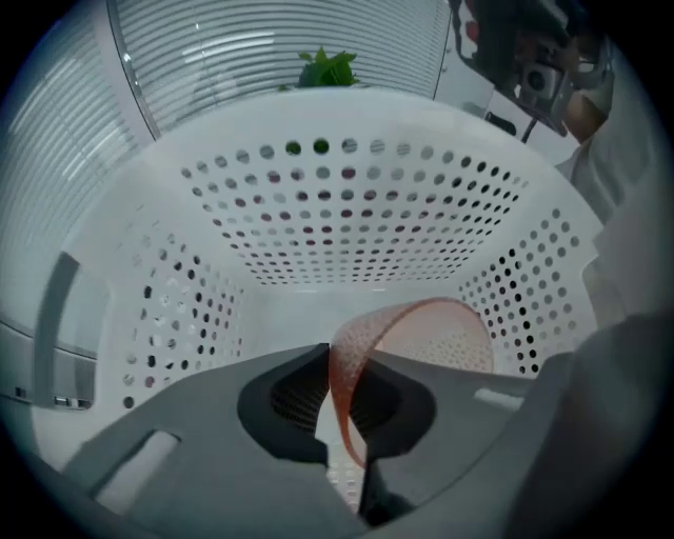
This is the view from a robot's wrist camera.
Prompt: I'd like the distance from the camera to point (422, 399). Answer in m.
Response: approx. 0.049 meters

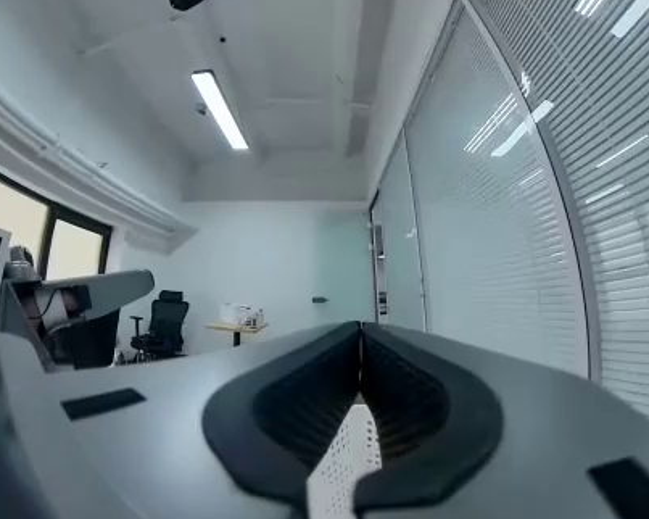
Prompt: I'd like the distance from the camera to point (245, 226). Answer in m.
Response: approx. 3.741 meters

